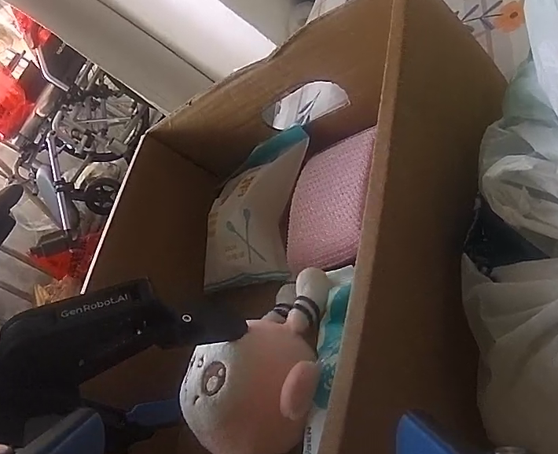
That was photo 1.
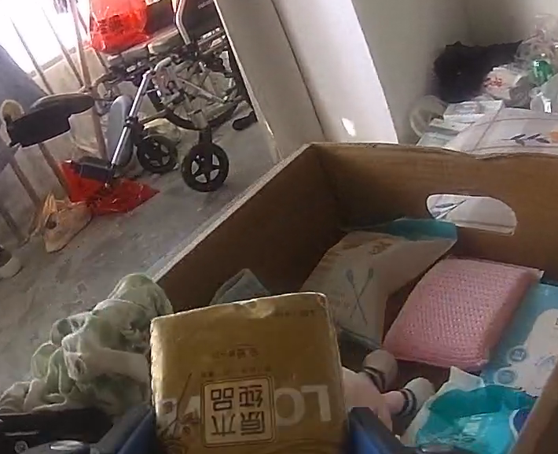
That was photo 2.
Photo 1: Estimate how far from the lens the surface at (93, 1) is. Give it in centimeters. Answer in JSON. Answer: {"estimate_cm": 160.3}
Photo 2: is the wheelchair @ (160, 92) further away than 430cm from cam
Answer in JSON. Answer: {"estimate": false}
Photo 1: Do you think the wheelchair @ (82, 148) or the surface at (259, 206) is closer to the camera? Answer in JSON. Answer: {"estimate": "surface at (259, 206)"}
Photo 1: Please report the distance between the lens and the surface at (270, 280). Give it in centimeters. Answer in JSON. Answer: {"estimate_cm": 43.9}
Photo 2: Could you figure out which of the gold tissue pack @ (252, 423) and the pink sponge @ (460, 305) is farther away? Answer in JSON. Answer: {"estimate": "pink sponge"}
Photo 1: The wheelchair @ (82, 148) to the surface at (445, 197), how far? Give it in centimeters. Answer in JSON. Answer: {"estimate_cm": 173.5}
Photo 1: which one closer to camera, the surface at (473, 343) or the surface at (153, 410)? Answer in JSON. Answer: {"estimate": "surface at (473, 343)"}
